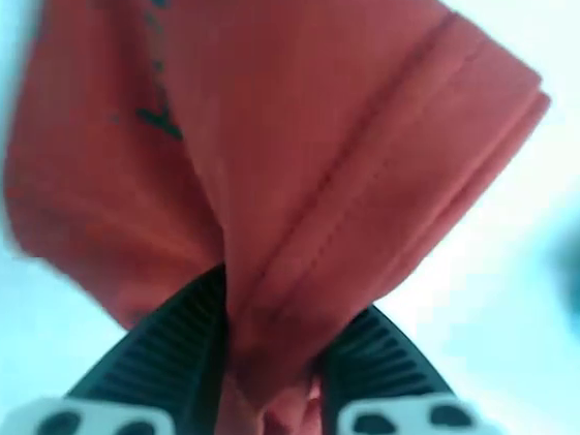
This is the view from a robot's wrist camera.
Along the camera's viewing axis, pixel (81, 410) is 74 mm out.
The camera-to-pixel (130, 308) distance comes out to 197 mm.
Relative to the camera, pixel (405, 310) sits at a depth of 235 mm.
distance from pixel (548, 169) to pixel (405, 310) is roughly 91 mm
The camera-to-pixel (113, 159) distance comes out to 178 mm.
